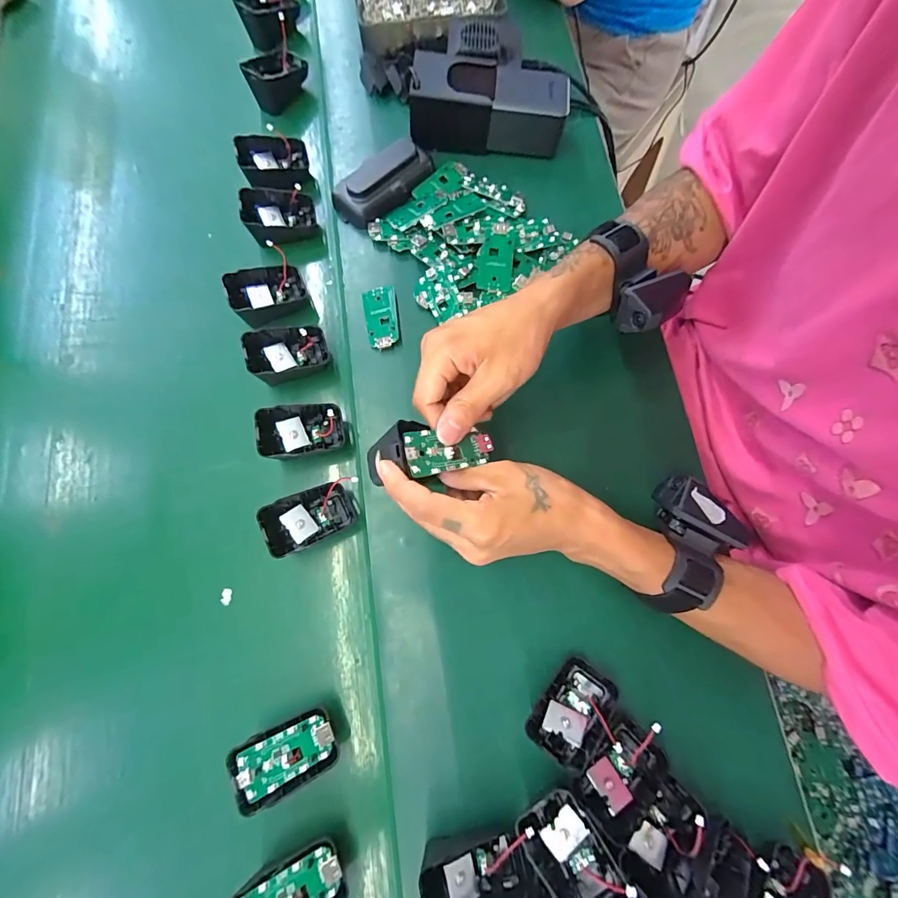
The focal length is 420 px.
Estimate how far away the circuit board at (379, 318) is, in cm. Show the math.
Edges: (377, 287), (387, 349)
Physical size ~ 5.9 cm
Size in the image = sqrt((387 - 377)**2 + (349 - 287)**2) = 63 px
Depth = focal length * physical size / size in the image = 420 * 5.9 / 63 = 39.3 cm
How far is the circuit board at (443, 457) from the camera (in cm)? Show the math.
Edges: (405, 458), (492, 441)
Physical size ~ 6.1 cm
Size in the image = sqrt((492 - 405)**2 + (458 - 441)**2) = 89 px
Depth = focal length * physical size / size in the image = 420 * 6.1 / 89 = 28.8 cm
